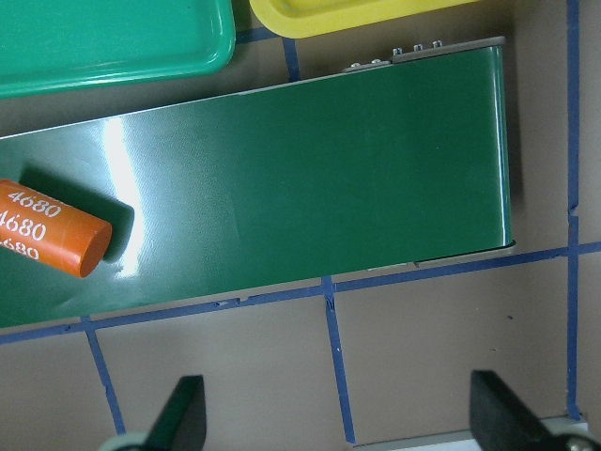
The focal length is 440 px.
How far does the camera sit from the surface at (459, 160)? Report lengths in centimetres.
32.2 centimetres.

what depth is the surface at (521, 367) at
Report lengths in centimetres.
45.1 centimetres.

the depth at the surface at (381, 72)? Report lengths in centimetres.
30.6 centimetres.

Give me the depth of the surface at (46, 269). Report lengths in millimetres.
350 millimetres.

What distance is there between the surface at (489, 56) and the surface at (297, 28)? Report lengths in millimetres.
141 millimetres.

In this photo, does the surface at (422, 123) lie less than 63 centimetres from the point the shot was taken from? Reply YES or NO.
YES.

